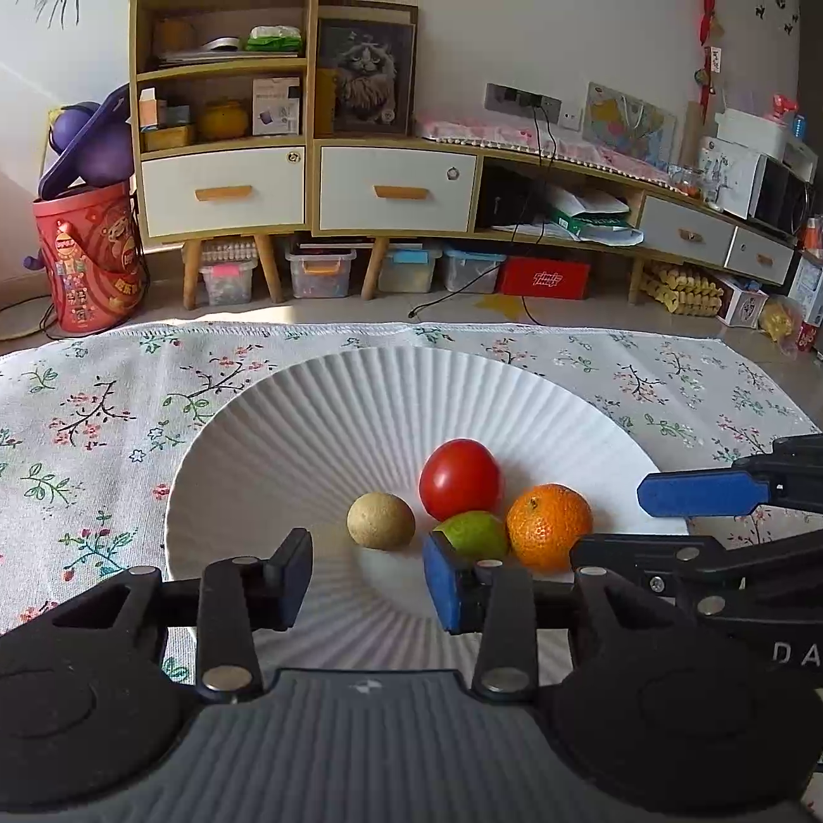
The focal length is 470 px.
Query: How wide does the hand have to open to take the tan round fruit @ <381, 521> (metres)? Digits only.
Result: 0.027
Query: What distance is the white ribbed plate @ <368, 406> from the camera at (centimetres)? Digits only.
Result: 23.2
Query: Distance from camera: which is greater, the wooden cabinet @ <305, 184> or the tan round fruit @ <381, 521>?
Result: wooden cabinet
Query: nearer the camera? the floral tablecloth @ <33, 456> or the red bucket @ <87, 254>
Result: floral tablecloth
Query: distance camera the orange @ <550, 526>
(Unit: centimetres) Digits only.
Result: 16.3
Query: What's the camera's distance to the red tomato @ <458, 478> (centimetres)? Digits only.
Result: 18.9
